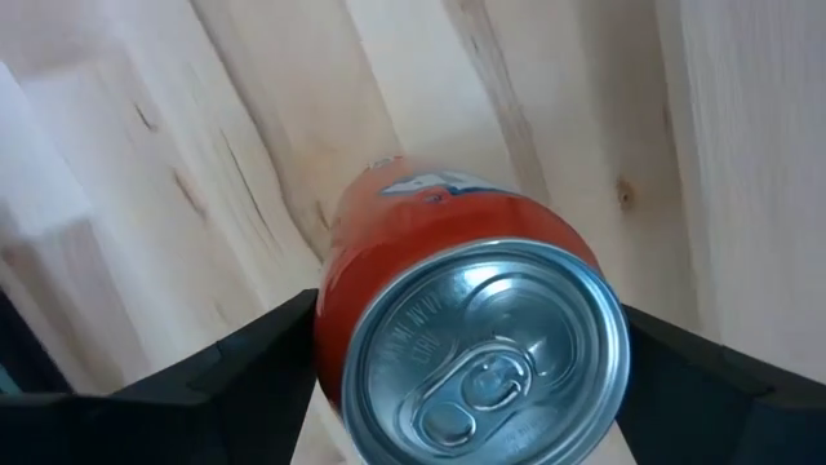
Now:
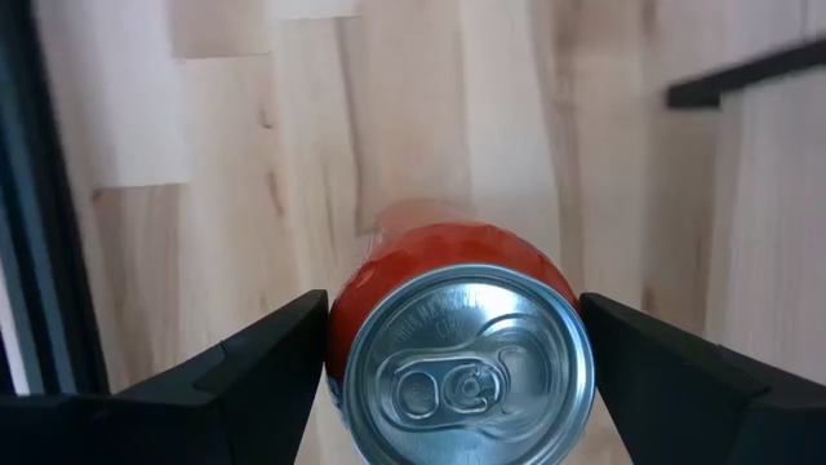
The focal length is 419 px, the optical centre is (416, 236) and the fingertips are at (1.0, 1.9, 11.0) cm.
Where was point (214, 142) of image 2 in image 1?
[104, 162]
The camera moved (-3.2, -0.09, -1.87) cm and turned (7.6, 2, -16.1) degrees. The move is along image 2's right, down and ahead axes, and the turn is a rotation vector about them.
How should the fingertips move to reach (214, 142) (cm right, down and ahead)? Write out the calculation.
Same point in image 1: (104, 162)
Lens distortion: small
Without the rotation = (104, 162) rotated by (-7.6, -2, 16.1) degrees = (115, 132)
Disparity in x = 115 - 214 = -99 px
Pixels from centre = 115 - 416 = -301 px
Depth = (focal length × move right - pixels from centre × move ahead) / disparity = (419 × (-3.2) - (-301) × (-1.87)) / (-99) = (-1340.8 - 562.87) / (-99) = -1903.67 / (-99) = 19.2 cm
Right of the camera = (x - centre x) × depth / focal length = (214 - 416) × 19.2 / 419 = -9.3 cm
Down from the camera = (y - centre y) × depth / focal length = (142 - 236) × 19.2 / 419 = -4.3 cm
From the fingertips = (right, down, depth) - fingertips = (-9.3, -4.3, 19.2) - (1.0, 1.9, 11.0) = (-10.3, -6.2, 8.2) cm
Between the fingers? no
